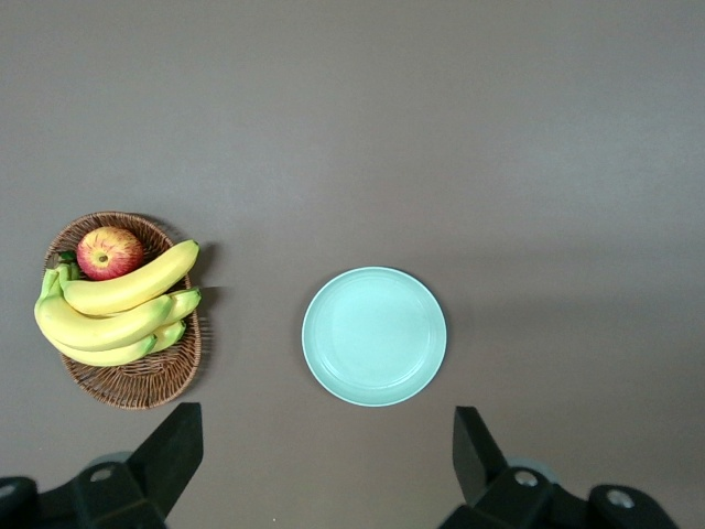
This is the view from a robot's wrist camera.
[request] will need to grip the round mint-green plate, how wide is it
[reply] roughly 0.199 m
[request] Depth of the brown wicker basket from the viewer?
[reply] roughly 0.617 m
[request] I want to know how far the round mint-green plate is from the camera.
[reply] roughly 0.608 m
